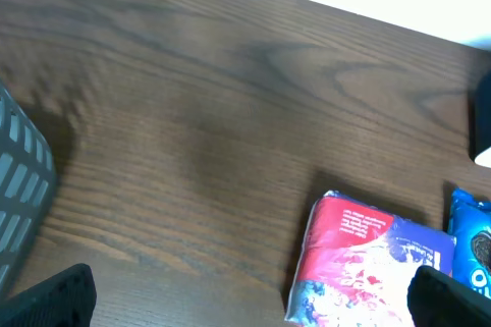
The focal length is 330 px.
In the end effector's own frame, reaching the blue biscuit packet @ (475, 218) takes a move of 23.0 centimeters right, 12.3 centimeters down and 20.7 centimeters forward.
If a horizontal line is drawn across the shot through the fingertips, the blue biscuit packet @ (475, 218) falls above it.
